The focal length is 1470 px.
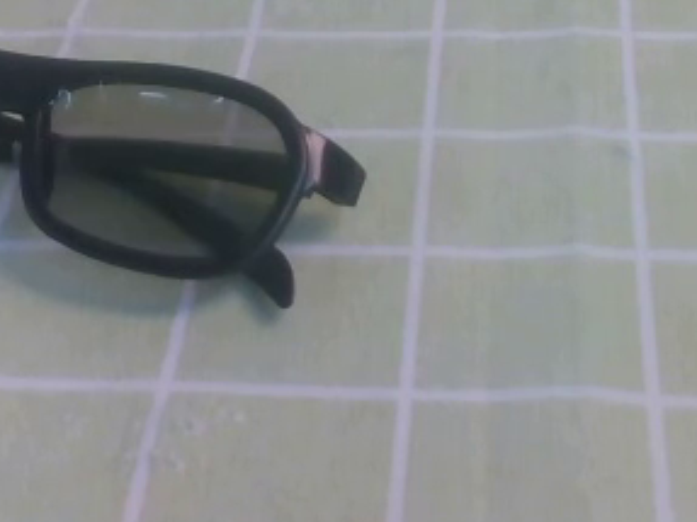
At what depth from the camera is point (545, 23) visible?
376mm

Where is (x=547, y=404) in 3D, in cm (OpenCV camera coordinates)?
(3.9, 2.8, 28.7)

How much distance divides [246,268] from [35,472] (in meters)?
0.06

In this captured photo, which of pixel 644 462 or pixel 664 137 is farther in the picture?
pixel 664 137

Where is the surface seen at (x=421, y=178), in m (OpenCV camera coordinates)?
(0.017, -0.019, 0.336)

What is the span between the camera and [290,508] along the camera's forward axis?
27.4 cm

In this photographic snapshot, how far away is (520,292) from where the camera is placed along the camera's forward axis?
1.013 ft

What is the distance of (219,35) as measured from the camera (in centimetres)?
38.2

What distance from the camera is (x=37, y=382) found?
11.87 inches

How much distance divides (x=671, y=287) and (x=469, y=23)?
10.5cm

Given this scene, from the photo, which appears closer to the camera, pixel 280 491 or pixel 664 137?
pixel 280 491

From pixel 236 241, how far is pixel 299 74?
0.245 feet

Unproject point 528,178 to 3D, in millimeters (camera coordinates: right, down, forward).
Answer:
(41, -19, 334)

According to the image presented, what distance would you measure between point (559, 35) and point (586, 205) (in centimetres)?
6.4

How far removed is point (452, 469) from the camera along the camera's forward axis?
0.28 meters

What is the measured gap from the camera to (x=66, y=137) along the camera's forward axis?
1.043ft

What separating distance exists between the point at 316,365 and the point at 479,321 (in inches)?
1.37

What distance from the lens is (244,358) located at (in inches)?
11.88

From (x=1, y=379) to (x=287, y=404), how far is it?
6.0cm

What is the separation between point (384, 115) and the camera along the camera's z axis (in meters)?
0.35
